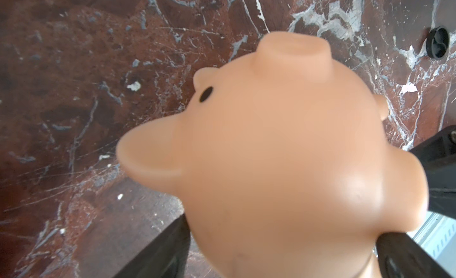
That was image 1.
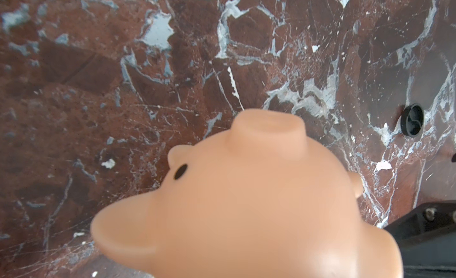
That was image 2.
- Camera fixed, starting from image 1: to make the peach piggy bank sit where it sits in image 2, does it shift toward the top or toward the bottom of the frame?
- toward the bottom
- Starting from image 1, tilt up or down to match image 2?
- up
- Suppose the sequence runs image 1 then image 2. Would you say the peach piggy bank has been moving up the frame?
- no
